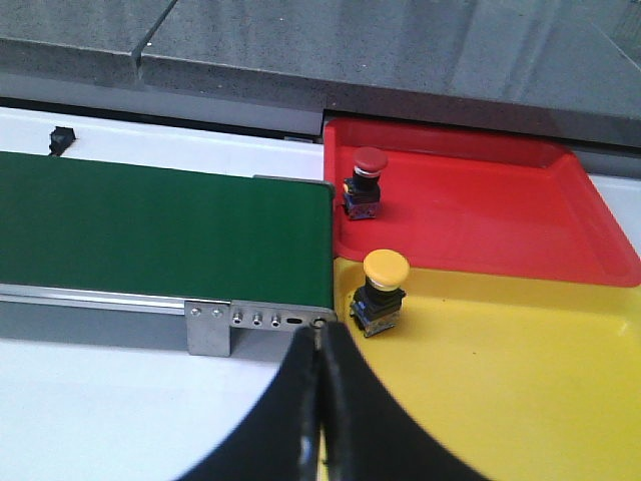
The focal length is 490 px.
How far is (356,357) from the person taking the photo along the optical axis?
0.095 meters

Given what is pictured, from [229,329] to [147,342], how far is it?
0.080 meters

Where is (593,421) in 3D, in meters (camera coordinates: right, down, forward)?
(0.222, 0.154, 0.399)

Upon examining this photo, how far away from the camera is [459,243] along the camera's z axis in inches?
20.91

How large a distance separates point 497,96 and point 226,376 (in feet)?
1.454

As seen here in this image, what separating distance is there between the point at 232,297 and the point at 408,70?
39.4cm

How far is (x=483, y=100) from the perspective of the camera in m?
0.583

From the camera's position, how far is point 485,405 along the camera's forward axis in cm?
39.9

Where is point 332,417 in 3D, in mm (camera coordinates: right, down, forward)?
(3, 32, 85)

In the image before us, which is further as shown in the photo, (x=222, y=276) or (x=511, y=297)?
(x=511, y=297)

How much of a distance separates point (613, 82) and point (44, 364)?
0.732 meters

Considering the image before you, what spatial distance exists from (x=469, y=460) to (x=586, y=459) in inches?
3.65

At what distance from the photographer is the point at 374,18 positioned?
73.5cm

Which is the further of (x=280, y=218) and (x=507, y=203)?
(x=507, y=203)

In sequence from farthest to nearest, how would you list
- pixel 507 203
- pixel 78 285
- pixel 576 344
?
pixel 507 203, pixel 576 344, pixel 78 285

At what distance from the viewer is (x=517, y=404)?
40.3 centimetres

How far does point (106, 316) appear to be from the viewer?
42.2 centimetres

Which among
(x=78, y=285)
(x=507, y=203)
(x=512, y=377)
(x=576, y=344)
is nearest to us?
(x=78, y=285)

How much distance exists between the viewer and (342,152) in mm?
628

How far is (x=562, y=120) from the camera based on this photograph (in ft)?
1.960

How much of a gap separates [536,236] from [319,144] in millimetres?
282

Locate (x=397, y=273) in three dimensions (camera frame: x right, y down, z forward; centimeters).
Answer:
(6.3, 3.5, 39.1)

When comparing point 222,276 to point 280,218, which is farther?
point 280,218
